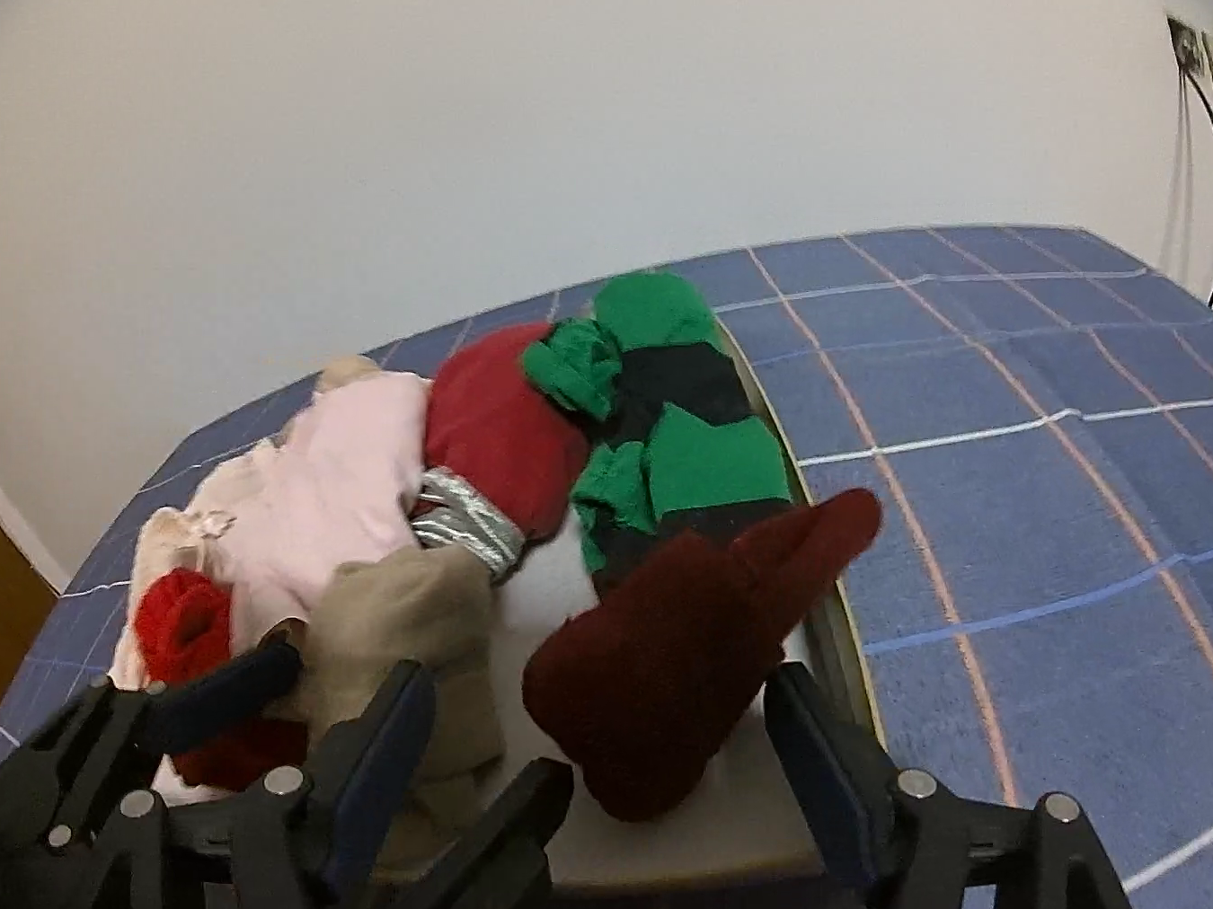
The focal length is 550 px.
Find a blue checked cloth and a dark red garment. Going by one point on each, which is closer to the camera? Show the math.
Blue checked cloth: at (1012, 429), depth: about 18.9 cm
Dark red garment: at (642, 684), depth: about 10.6 cm
Depths: 10.6 < 18.9
Closer to the camera: dark red garment
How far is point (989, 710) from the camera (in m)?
0.118
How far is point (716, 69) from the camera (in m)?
0.338
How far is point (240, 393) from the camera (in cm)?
60.6
